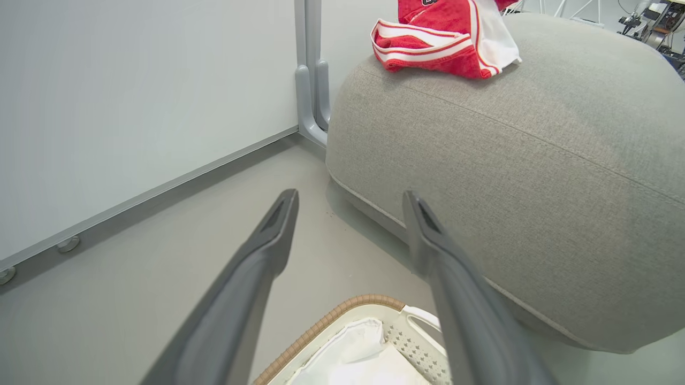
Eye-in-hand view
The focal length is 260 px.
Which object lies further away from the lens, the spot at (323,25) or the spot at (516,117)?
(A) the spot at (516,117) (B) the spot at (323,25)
B
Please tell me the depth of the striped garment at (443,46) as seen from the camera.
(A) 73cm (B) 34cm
B
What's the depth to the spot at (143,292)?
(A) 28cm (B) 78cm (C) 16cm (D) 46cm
D
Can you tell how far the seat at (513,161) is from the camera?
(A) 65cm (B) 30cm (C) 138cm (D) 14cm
B
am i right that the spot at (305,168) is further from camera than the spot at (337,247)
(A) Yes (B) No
A
